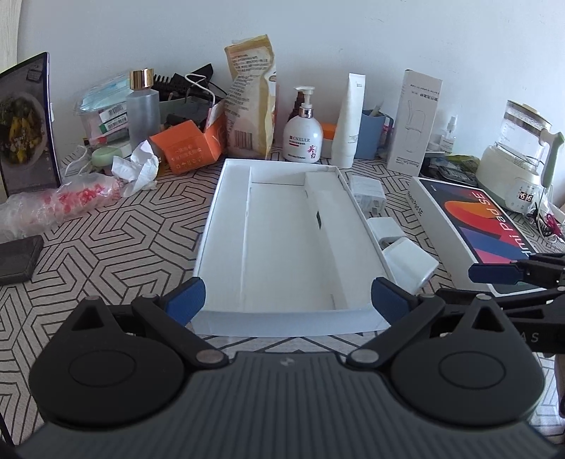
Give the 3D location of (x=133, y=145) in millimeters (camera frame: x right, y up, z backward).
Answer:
(-249, 118, -368)

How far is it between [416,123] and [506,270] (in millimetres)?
372

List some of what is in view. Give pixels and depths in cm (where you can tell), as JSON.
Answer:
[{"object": "tablet", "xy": [25, 127]}, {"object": "open white box tray", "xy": [226, 197], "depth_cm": 31.3}, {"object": "Redmi Pad SE box lid", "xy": [469, 226], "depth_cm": 30.0}, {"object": "plastic bag", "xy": [53, 204]}, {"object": "orange box", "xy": [186, 148], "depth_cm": 39.3}]

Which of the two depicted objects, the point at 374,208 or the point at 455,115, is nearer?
the point at 374,208

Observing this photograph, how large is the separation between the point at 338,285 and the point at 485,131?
2.175 feet

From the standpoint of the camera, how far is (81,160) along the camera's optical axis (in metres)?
0.374

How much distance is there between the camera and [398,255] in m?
0.257

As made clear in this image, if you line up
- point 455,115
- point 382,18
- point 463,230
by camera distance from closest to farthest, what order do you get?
point 463,230, point 382,18, point 455,115

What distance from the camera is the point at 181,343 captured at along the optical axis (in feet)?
0.210

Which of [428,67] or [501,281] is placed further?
[428,67]

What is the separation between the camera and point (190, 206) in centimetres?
34.9

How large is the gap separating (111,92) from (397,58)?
59.3cm

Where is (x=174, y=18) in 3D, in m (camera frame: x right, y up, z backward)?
(-0.257, 0.460, -0.438)

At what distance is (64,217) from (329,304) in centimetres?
36.9

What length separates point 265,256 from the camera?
0.912 ft

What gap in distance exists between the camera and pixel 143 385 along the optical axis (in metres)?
0.045

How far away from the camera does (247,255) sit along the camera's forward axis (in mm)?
275

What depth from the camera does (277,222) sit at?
32.8cm
